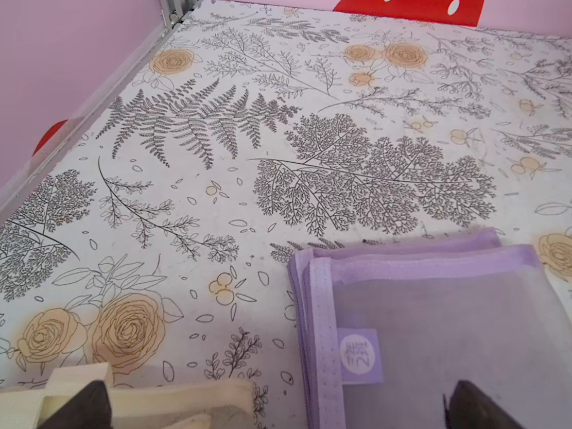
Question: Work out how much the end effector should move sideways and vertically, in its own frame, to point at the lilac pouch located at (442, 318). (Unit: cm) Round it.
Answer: right by 8, down by 4

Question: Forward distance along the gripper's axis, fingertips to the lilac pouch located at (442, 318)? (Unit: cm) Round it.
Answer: 6

